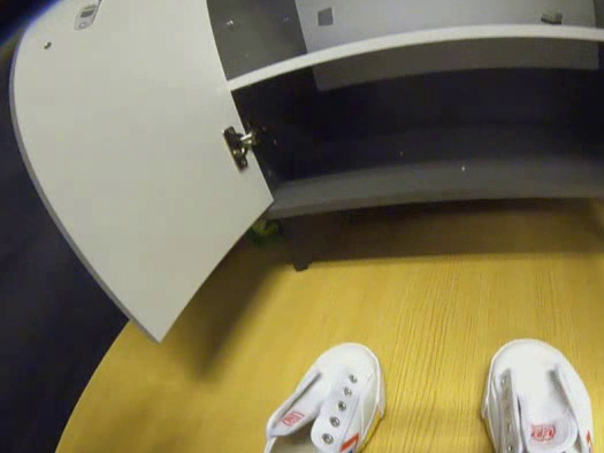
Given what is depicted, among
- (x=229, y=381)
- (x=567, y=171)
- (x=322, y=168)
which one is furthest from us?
(x=322, y=168)

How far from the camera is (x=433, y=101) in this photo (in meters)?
0.61

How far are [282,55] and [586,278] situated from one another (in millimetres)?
583

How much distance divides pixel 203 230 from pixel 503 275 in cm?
34.9

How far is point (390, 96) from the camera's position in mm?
633

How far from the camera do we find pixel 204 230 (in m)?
0.38

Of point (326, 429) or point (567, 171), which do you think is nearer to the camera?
point (326, 429)

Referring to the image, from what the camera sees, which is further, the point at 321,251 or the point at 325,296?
the point at 321,251

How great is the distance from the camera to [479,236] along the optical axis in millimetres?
470

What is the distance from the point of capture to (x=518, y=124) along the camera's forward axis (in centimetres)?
52.5

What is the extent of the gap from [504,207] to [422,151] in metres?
0.17

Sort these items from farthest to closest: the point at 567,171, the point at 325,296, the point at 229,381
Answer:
the point at 325,296, the point at 229,381, the point at 567,171

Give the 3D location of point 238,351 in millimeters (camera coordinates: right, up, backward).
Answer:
(-91, -173, -451)

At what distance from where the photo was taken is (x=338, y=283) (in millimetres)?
492

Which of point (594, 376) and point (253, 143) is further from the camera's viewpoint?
point (253, 143)

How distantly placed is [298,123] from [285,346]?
1.311ft

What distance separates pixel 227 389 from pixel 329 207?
27.3 cm

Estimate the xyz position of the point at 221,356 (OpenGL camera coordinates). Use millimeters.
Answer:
(-117, -183, -455)

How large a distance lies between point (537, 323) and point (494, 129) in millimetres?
380

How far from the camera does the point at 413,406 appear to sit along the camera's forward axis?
0.28 m

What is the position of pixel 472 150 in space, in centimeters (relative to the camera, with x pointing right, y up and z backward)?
(22.2, 12.9, -46.2)

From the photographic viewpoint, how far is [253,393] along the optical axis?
37.8 cm

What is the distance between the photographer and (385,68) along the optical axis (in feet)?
2.00
